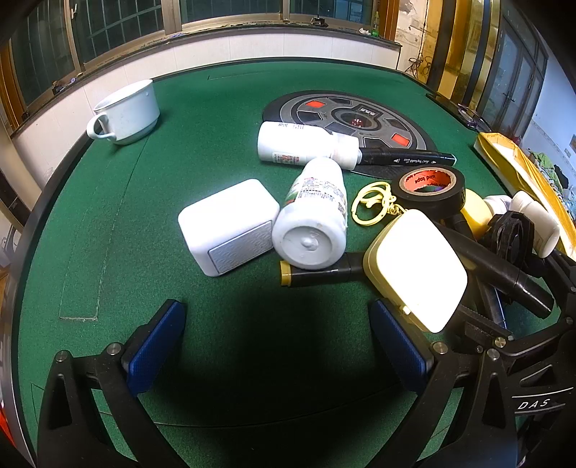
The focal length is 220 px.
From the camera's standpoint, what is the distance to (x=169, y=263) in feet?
0.412

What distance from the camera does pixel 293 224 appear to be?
93mm

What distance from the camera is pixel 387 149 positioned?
0.178m

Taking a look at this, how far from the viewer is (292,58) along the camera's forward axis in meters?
0.464

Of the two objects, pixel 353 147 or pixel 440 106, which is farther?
pixel 440 106

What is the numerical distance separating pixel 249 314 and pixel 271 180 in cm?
10.2

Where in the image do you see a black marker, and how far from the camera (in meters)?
[407, 158], 0.178 meters

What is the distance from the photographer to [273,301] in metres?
0.114

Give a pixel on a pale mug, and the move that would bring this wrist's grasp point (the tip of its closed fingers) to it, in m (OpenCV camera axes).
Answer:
(126, 108), offset (-0.166, -0.177, 0.043)

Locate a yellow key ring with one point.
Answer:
[371, 207]

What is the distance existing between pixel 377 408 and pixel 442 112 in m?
0.531

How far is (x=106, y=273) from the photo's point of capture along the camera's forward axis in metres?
0.119

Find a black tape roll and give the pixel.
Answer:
(430,189)

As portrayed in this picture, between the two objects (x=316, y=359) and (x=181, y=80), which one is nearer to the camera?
(x=316, y=359)

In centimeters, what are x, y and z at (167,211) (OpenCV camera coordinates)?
(-8.0, -1.8, 14.9)

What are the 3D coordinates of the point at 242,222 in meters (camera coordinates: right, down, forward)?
(-0.015, -0.007, 0.099)

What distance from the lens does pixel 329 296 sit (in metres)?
0.116

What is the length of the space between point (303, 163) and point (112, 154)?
229mm

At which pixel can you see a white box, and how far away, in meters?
(229, 227), 0.097 meters

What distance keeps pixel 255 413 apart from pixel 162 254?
0.354 feet

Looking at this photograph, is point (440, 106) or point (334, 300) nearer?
point (334, 300)

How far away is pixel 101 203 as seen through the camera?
15.7cm

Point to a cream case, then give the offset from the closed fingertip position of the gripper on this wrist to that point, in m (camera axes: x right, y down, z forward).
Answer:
(414,274), offset (0.065, -0.017, -0.042)
